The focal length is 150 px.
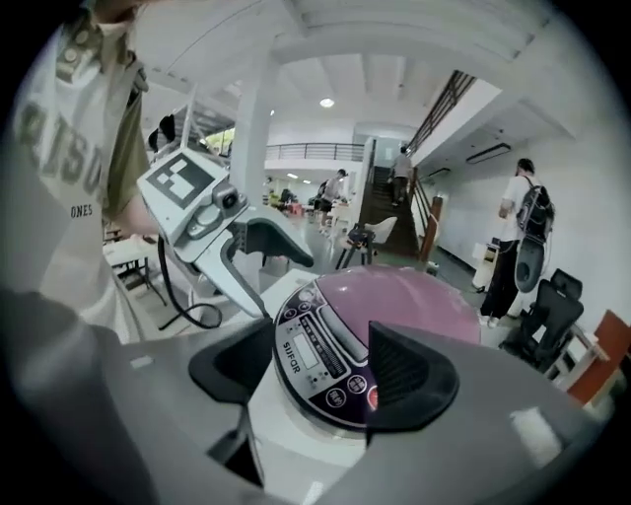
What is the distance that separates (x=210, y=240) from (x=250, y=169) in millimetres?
1312

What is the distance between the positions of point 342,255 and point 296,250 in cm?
168.0

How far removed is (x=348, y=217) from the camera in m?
3.264

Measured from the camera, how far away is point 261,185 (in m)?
1.323

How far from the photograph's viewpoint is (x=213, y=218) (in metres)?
0.131

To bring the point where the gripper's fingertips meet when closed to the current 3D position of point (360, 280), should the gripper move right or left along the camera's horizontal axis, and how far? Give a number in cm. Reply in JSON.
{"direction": "right", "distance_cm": 7.1}

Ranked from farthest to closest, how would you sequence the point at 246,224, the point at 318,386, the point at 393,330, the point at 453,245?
the point at 453,245
the point at 246,224
the point at 318,386
the point at 393,330

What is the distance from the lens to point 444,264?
8.617ft

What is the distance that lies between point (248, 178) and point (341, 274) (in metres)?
1.287

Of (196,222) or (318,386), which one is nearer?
(318,386)

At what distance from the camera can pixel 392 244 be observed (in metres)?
3.095

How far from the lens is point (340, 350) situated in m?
0.126

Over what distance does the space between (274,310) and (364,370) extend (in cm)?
40.6

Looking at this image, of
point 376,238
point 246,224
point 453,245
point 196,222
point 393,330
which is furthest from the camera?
point 453,245

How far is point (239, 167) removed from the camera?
3.602ft

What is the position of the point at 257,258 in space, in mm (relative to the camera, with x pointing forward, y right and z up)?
(1543, -682, -115)

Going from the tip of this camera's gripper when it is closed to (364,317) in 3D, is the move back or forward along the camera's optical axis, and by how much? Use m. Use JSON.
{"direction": "forward", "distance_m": 0.050}

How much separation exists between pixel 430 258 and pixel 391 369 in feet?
12.267

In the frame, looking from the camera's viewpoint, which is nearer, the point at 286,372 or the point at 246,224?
the point at 286,372

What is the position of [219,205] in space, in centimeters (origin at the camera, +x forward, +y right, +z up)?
(13.5, -10.6, 4.5)

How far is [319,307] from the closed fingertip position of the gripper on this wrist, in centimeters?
7.9

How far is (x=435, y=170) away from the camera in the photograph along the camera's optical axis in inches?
134.94

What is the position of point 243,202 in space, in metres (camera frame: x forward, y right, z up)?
(0.161, -0.092, 0.055)

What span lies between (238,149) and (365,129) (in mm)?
6001

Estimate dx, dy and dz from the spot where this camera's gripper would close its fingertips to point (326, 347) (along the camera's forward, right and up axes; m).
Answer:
(0.024, 0.014, -0.046)

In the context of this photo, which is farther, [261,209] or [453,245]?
[453,245]

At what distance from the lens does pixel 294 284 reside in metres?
0.613
